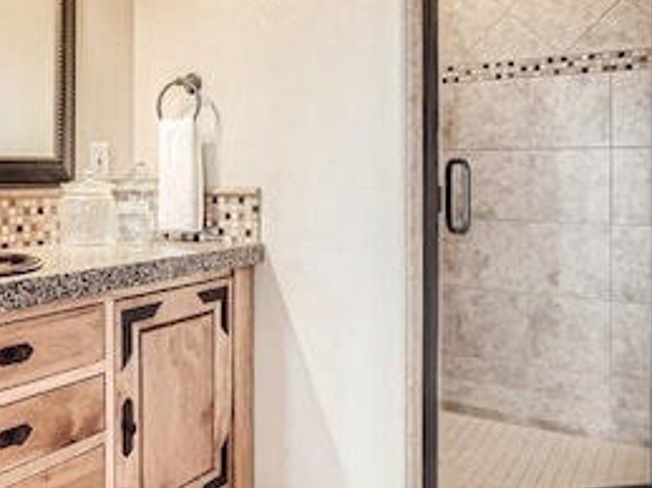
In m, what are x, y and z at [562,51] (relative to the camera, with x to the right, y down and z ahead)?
(0.96, -0.81, 3.13)

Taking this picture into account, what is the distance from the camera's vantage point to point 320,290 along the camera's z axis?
2.21 meters

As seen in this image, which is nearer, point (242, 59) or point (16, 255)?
point (16, 255)

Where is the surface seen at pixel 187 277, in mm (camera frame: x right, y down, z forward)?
(-386, 90, 1968)

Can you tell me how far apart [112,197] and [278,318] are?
0.64 metres

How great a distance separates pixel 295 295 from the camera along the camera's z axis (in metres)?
2.25

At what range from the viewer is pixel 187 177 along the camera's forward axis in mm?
2236

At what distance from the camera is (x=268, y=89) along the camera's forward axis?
223 cm

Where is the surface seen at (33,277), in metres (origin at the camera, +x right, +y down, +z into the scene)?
(-0.63, 0.07, 1.49)

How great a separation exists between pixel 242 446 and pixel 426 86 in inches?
48.0

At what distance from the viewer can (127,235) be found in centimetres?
230

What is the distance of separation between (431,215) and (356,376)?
52 centimetres

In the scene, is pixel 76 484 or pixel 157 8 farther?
pixel 157 8

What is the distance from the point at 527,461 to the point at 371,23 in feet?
5.78

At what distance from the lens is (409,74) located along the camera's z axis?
2.04 metres

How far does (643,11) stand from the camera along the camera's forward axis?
2.90 metres

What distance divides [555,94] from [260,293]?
163 cm

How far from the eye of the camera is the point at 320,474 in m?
2.26

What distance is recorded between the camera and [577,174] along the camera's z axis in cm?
317

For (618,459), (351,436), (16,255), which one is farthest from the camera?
(618,459)

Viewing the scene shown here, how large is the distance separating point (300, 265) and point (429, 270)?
0.38m

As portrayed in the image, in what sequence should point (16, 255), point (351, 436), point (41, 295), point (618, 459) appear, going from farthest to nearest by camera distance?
1. point (618, 459)
2. point (351, 436)
3. point (16, 255)
4. point (41, 295)

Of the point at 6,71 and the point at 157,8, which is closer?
the point at 6,71
